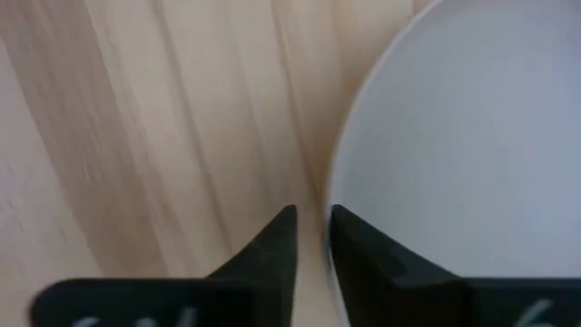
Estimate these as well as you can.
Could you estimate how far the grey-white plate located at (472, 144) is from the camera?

0.131m

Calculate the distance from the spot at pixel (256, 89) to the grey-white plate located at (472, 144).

0.098m

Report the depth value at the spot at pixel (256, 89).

0.113m

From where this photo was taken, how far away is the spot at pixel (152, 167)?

0.109m

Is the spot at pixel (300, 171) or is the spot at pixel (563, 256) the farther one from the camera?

the spot at pixel (563, 256)

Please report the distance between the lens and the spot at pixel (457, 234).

0.135m

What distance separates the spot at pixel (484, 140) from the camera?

0.132m

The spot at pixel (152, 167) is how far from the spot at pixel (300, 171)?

0.056m

